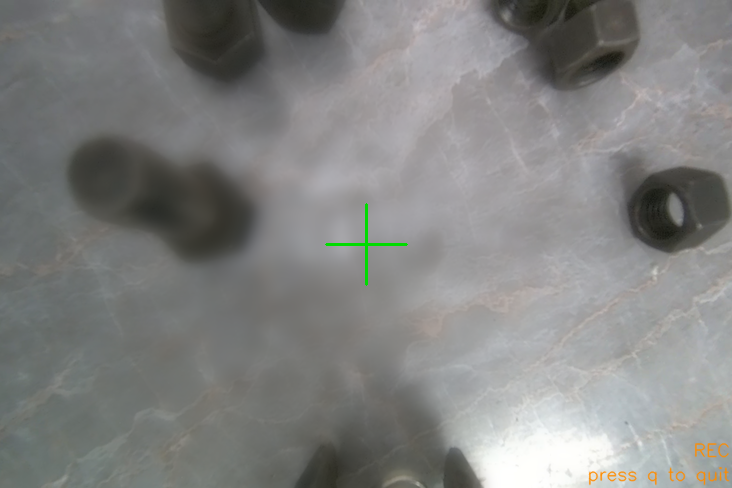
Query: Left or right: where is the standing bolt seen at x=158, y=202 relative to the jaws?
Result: Left, judging by the image.
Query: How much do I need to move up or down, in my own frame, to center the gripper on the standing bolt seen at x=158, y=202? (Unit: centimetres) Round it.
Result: 7 centimetres up in the wrist view.
